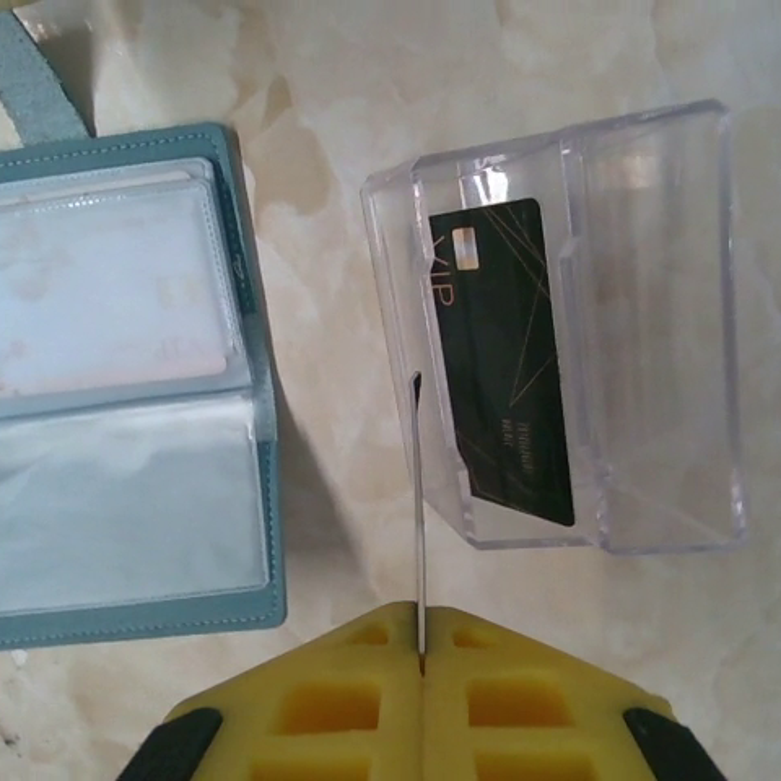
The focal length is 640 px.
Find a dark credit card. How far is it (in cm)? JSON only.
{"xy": [488, 275], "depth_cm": 16.0}
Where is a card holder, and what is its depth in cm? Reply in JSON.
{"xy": [87, 267], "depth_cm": 19.2}
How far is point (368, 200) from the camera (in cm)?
19.5
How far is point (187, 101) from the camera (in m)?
0.190
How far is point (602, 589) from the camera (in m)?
0.229
